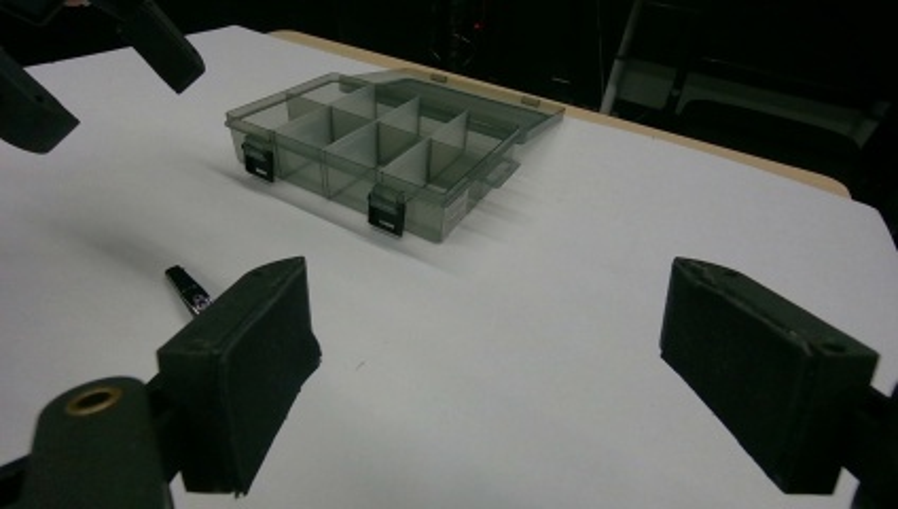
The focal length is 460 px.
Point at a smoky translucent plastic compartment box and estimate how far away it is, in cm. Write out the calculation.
Pixel: (394, 141)
Edges: (230, 110), (506, 176)
Size in the image = √((506 - 230)² + (176 - 110)²) = 284 px
Physical size ≈ 22.1 cm
Depth = focal length × physical size / size in the image = 460 × 22.1 / 284 = 35.8 cm
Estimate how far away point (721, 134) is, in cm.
101.2
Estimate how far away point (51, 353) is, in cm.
22.3
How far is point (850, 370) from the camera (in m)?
0.06
